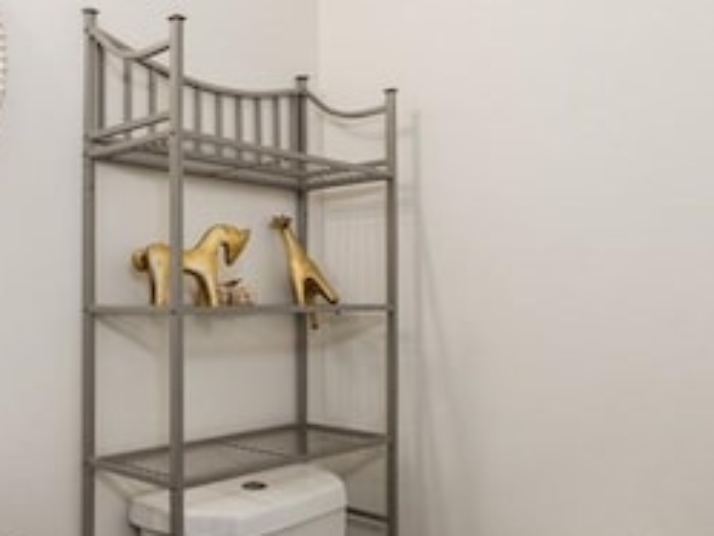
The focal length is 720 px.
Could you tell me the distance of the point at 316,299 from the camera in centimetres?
158

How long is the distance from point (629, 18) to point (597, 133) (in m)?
0.20

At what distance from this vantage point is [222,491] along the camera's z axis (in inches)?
50.6

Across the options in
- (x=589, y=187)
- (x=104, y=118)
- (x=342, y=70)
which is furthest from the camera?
(x=342, y=70)

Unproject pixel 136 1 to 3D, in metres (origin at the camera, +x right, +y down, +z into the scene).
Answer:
(-0.43, -0.51, 1.36)

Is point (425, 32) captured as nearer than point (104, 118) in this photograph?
No

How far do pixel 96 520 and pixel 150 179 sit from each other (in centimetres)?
65

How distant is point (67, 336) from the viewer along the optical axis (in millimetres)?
1188

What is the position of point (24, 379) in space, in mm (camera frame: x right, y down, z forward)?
(-559, 187, 1113)

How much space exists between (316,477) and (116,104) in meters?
0.81

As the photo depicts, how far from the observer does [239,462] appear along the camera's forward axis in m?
1.37

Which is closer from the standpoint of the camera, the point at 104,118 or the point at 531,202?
the point at 104,118

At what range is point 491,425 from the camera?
1.57m

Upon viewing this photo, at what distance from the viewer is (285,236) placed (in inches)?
62.4

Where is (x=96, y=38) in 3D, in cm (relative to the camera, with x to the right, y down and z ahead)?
(-47, -41, 125)

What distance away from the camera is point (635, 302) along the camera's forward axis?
1460 millimetres

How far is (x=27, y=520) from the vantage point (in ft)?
3.62

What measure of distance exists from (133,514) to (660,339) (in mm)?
966

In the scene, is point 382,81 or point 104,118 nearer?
point 104,118

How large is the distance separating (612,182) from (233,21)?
80 centimetres

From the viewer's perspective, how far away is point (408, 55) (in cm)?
169

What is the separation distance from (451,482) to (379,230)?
1.83 ft

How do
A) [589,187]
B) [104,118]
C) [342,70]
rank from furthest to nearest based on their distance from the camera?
[342,70] → [589,187] → [104,118]
